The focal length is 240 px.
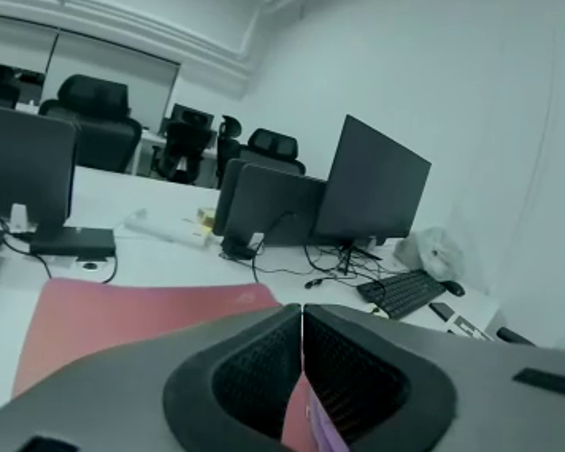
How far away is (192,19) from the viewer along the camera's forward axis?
7.230 ft

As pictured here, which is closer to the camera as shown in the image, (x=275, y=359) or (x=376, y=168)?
(x=275, y=359)

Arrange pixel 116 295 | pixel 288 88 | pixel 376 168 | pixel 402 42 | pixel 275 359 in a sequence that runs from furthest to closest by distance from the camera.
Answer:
pixel 288 88 > pixel 402 42 > pixel 376 168 > pixel 116 295 > pixel 275 359

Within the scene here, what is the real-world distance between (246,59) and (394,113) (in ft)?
8.305

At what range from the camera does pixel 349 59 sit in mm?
1630

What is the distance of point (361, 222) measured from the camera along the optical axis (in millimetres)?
786

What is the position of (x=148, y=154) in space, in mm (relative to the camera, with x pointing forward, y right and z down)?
(3009, -1872, -936)

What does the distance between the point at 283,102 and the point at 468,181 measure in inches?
80.05

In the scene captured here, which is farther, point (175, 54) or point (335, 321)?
point (175, 54)

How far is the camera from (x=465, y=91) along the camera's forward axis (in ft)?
3.096

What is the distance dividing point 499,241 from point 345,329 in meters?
1.229

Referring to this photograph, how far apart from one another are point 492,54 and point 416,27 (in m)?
0.601

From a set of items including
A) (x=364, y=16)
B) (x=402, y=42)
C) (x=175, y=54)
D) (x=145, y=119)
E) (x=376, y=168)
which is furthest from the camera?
(x=145, y=119)

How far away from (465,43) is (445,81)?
27.3 centimetres

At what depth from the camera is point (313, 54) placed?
2018mm

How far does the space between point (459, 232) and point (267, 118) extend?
233.2 centimetres

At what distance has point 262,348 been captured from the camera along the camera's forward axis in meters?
0.086

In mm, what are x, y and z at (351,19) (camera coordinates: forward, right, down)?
(1606, 600, -1831)

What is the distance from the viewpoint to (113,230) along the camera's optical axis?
1.745ft

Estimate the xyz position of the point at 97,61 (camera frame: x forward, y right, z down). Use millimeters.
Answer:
(2278, -2499, -2045)

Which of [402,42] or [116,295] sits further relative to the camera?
[402,42]

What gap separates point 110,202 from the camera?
2.336 ft

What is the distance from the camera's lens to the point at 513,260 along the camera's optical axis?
0.803m
